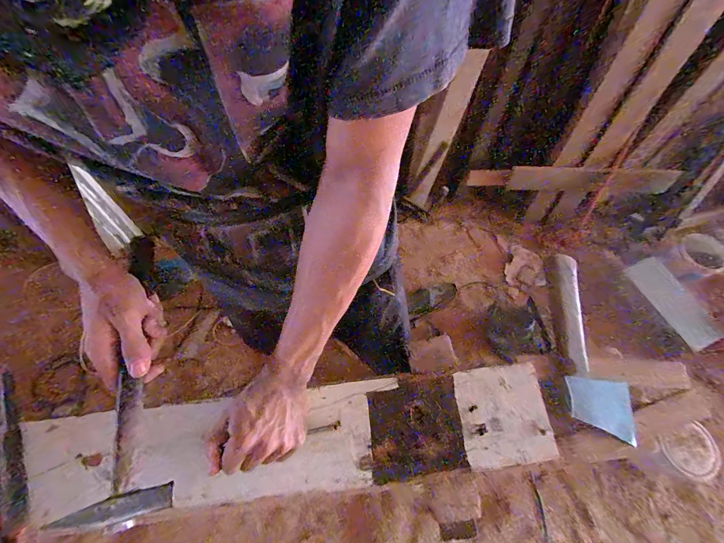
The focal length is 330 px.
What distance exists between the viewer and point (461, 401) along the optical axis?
41.9 centimetres

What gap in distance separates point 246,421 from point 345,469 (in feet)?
0.44

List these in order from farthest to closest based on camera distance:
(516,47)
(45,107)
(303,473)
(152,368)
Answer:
(303,473) → (152,368) → (516,47) → (45,107)

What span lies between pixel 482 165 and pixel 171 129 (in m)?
0.38

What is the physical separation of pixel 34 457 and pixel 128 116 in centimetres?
43.0

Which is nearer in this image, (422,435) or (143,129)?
(143,129)

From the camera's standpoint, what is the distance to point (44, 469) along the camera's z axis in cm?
38.1

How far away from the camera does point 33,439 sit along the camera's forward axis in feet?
1.28

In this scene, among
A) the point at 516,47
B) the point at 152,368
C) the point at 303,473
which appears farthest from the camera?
the point at 303,473

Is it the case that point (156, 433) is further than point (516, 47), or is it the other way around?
point (156, 433)

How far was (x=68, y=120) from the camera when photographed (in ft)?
0.67

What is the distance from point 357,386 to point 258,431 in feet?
0.43

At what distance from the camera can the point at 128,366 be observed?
331 mm

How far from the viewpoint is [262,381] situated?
1.214ft

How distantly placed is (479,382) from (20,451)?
1.842 ft

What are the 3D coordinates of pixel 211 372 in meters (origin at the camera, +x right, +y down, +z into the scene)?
(-0.167, 0.112, 0.362)

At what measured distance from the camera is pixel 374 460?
39.1cm

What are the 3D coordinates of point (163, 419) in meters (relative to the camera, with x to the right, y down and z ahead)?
(-0.246, 0.185, 0.407)

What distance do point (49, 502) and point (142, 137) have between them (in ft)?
1.42

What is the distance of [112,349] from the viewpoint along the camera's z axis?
0.33 meters

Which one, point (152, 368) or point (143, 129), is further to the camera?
point (152, 368)

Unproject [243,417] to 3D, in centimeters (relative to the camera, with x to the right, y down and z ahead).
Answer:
(-12.8, 15.8, 35.3)

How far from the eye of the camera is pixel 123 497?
0.28 metres
